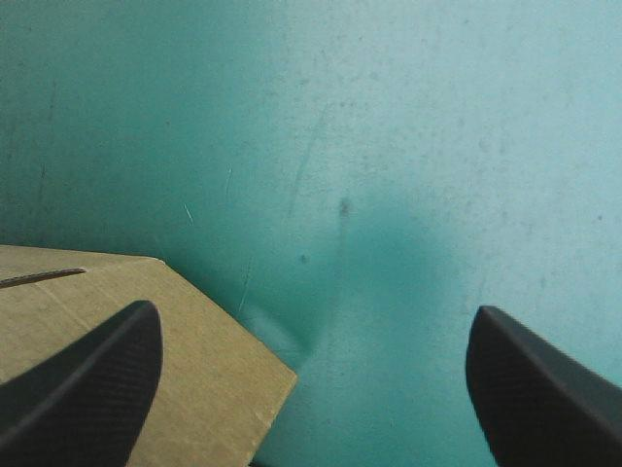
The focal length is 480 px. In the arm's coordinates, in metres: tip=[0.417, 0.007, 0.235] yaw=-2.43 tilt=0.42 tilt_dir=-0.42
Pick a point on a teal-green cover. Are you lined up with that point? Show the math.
Teal-green cover: at (409, 146)
Going straight down, the gripper lands at: (360, 273)
Error right in the picture ≈ 0.027 m
Error up in the picture ≈ 0.072 m
Picture right, in the arm's axes = (cos(yaw), sin(yaw)) = (cos(-2.43), sin(-2.43)) = (-0.757, -0.653)
Picture up, in the arm's axes = (-sin(yaw), cos(yaw)) = (0.653, -0.757)
Move = error right * picture right + error up * picture up = 0.027 * (-0.757, -0.653) + 0.072 * (0.653, -0.757) = (0.027, -0.072) m
Target = tip + move = (0.417, 0.007) + (0.027, -0.072) = (0.444, -0.065) m
Length of the move = sqrt(0.027^2 + (-0.072)^2) = 0.077 m
Lined up (within 0.02 m)? 0.077 >= 0.02, so no
